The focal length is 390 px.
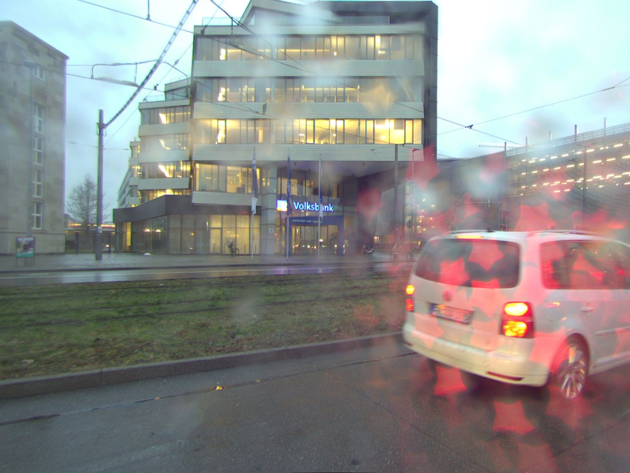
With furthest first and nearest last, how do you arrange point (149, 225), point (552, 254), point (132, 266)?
point (149, 225) > point (132, 266) > point (552, 254)

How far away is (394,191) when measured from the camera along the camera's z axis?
3089 centimetres

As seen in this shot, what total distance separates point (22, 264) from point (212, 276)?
29.8 ft

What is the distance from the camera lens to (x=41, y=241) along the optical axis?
100ft

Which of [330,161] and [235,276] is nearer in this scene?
[235,276]

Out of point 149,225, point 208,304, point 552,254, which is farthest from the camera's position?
point 149,225

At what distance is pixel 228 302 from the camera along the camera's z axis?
8.57 meters

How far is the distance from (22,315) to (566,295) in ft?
26.8

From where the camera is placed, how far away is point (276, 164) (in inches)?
1516

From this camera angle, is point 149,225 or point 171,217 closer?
point 171,217

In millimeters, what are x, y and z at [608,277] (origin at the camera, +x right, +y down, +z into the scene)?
(3134, 422, 3974)

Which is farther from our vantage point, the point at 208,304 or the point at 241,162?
the point at 241,162

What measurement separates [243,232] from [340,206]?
35.9 feet

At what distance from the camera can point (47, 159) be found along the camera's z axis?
3119cm

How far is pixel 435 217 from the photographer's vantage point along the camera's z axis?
32224 millimetres

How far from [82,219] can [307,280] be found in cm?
7618

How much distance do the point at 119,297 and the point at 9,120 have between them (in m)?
26.8

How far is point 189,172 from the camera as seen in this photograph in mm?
44574

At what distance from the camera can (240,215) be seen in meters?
38.6

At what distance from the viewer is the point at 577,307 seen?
361 centimetres

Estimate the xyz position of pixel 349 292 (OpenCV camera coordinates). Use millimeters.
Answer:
(891, 1391, 9974)

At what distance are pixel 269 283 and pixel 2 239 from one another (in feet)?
83.2

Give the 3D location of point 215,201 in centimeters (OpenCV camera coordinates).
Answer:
(-949, -319, 3759)
